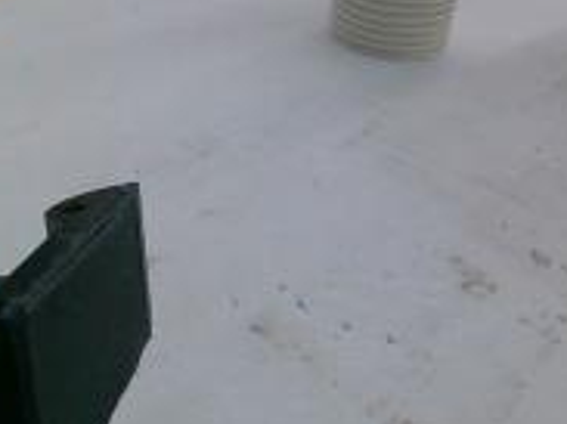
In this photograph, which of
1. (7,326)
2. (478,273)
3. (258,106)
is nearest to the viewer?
(7,326)

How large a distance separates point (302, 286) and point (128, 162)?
3.82 inches

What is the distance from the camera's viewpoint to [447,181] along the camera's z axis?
0.914 ft

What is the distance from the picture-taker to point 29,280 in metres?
0.074

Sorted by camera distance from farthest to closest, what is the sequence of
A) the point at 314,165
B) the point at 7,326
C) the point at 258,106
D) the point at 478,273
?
the point at 258,106, the point at 314,165, the point at 478,273, the point at 7,326

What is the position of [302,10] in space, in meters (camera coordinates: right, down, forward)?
(0.012, -0.128, 0.429)

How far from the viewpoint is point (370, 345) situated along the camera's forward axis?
200 mm

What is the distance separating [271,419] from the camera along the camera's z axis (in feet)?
0.581

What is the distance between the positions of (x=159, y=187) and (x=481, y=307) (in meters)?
0.127

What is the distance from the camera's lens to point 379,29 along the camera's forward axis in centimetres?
36.8

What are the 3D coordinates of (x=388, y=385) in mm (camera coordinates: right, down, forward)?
(30, 49, 188)

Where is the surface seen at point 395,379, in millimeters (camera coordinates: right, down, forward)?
(32, 48, 191)

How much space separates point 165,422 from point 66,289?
108 millimetres

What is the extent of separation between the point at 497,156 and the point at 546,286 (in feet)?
0.290

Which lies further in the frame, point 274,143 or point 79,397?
point 274,143

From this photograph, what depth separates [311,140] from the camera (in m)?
0.297

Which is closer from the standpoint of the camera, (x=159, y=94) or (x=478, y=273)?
(x=478, y=273)

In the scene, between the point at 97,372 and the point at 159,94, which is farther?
the point at 159,94

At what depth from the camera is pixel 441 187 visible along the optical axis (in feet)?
0.898

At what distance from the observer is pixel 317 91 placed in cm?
33.8

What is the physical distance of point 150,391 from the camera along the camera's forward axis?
0.599 feet

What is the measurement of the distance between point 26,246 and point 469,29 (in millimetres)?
318

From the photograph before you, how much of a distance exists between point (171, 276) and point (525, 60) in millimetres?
274
